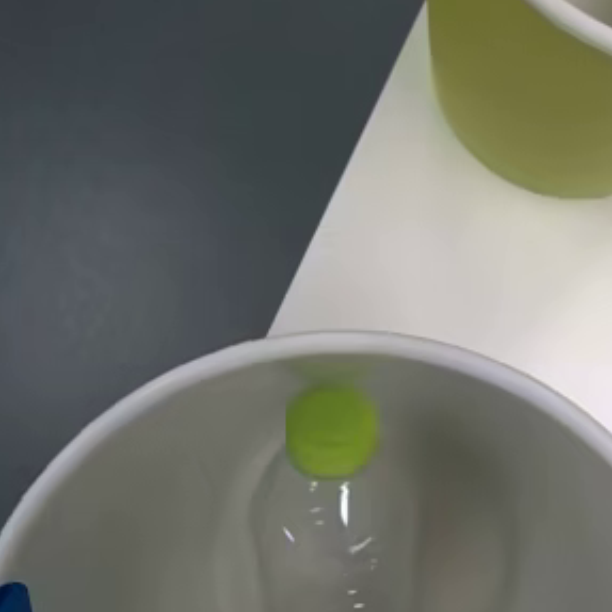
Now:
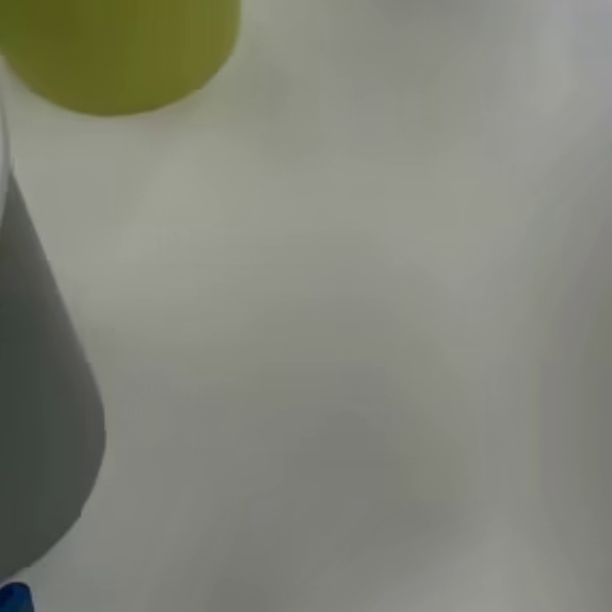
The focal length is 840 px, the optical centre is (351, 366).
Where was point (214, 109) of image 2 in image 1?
out of view
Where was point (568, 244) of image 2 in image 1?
out of view
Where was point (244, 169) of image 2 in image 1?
out of view
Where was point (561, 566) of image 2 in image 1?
out of view
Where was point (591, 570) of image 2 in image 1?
out of view
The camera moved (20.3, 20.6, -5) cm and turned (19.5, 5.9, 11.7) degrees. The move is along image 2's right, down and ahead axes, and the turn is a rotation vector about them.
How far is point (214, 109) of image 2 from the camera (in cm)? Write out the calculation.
Same point in image 1: out of view, so can't triangulate
Estimated depth: about 52.1 cm
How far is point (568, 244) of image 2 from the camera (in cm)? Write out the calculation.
Same point in image 1: out of view, so can't triangulate
Estimated depth: about 49.3 cm
